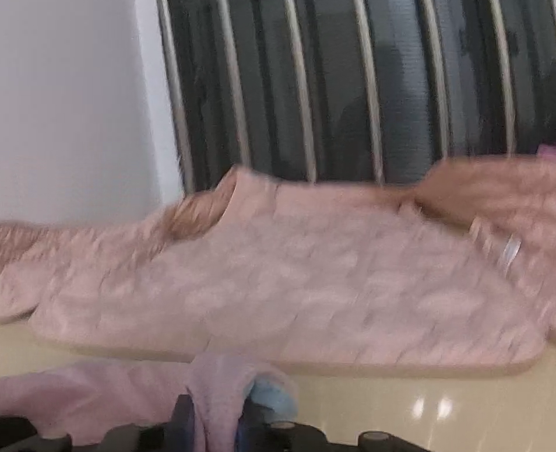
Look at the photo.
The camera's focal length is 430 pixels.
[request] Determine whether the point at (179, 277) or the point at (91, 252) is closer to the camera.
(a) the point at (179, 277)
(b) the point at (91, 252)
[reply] (a) the point at (179, 277)
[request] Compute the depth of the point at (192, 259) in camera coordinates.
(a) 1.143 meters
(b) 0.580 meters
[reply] (b) 0.580 meters
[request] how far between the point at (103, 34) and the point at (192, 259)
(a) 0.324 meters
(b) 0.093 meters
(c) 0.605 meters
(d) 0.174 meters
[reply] (c) 0.605 meters
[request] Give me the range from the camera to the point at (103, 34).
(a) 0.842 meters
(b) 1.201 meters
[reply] (a) 0.842 meters
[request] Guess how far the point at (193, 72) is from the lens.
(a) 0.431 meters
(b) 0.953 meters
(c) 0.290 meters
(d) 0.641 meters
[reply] (b) 0.953 meters
